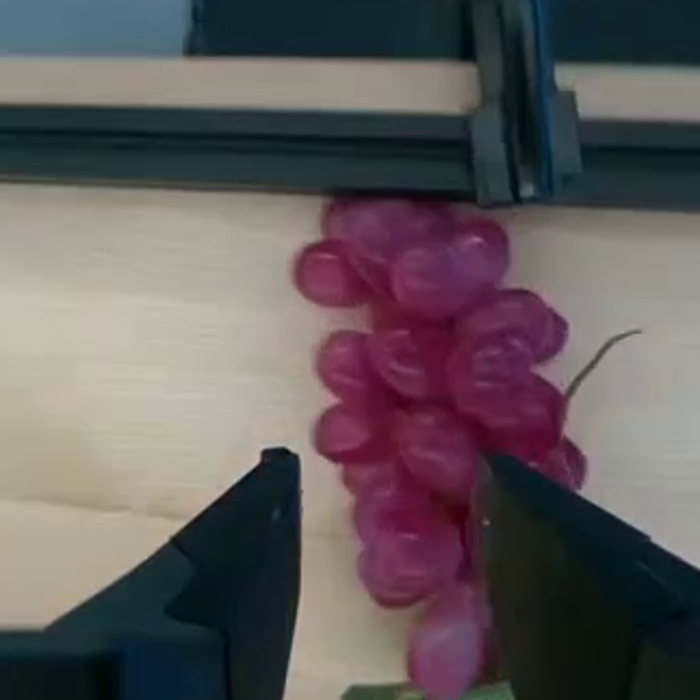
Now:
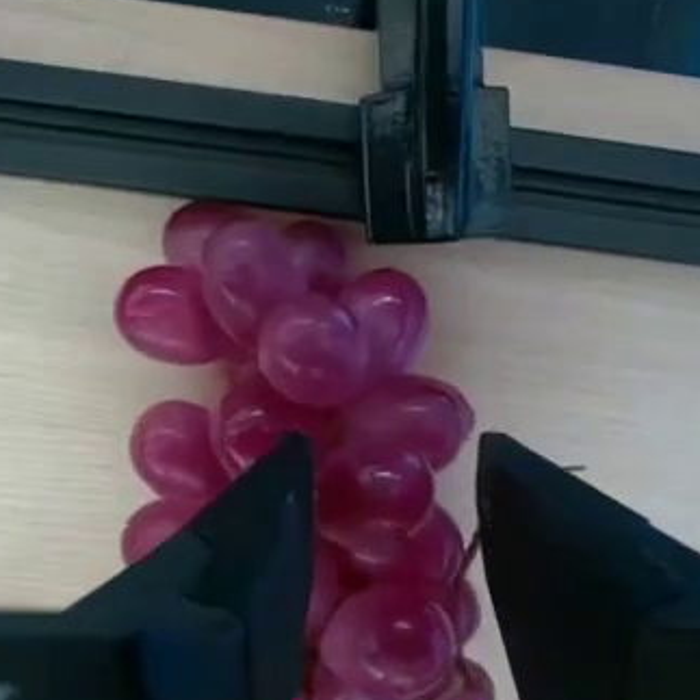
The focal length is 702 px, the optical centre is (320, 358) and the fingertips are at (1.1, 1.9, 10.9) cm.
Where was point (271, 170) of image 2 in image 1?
[405, 164]
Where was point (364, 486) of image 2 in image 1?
[482, 369]
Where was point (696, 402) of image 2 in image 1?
out of view
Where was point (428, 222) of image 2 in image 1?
[521, 191]
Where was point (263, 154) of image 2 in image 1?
[398, 154]
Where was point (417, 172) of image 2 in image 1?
[511, 156]
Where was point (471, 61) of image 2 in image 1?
[545, 74]
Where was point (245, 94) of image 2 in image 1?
[382, 113]
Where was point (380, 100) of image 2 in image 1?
[482, 109]
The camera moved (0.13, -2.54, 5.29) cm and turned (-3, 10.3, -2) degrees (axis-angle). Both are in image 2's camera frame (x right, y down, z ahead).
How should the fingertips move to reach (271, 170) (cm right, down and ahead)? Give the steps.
Match in image 1: (405, 164)
Lens distortion: small
Corrected for the turn = (405, 164) rotated by (3, -10.3, 2) degrees = (286, 126)
Disparity in y = 126 - 170 = -44 px
Pixels from centre = 126 - 358 = -232 px
Depth = (focal length * move down - pixels from centre * move ahead) / disparity = (702 * (-2.54) - (-232) * 5.29) / (-44) = (-1783.08 - (-1227.28)) / (-44) = -555.8 / (-44) = 12.6 cm
Right of the camera = (x - centre x) * depth / focal length = (271 - 320) * 12.6 / 702 = -0.9 cm
Down from the camera = (y - centre y) * depth / focal length = (170 - 358) * 12.6 / 702 = -3.4 cm
From the fingertips = (right, down, depth) - fingertips = (-0.9, -3.4, 12.6) - (1.1, 1.9, 10.9) = (-2.0, -5.3, 1.7) cm
Between the fingers? no
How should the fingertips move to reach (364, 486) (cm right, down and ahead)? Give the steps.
Match in image 1: (482, 369)
Lens distortion: small
Corrected for the turn = (482, 369) rotated by (3, -10.3, 2) degrees = (353, 336)
Disparity in y = 336 - 486 = -150 px
Pixels from centre = 336 - 358 = -22 px
Depth = (focal length * move down - pixels from centre * move ahead) / disparity = (702 * (-2.54) - (-22) * 5.29) / (-150) = (-1783.08 - (-116.38)) / (-150) = -1666.7 / (-150) = 11.1 cm
Right of the camera = (x - centre x) * depth / focal length = (364 - 320) * 11.1 / 702 = 0.7 cm
Down from the camera = (y - centre y) * depth / focal length = (486 - 358) * 11.1 / 702 = 2.0 cm
From the fingertips = (right, down, depth) - fingertips = (0.7, 2.0, 11.1) - (1.1, 1.9, 10.9) = (-0.4, 0.1, 0.2) cm
Between the fingers? yes
